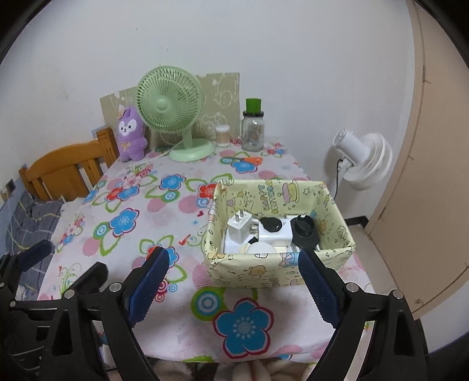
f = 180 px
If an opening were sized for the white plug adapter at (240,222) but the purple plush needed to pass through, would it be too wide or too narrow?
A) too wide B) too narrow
B)
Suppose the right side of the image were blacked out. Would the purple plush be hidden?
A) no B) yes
A)
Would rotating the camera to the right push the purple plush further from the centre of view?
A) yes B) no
A)
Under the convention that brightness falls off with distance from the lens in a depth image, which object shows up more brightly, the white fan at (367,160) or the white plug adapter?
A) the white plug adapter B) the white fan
A)
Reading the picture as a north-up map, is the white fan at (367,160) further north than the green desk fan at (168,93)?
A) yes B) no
B)
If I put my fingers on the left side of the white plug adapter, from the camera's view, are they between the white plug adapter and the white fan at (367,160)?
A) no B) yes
A)
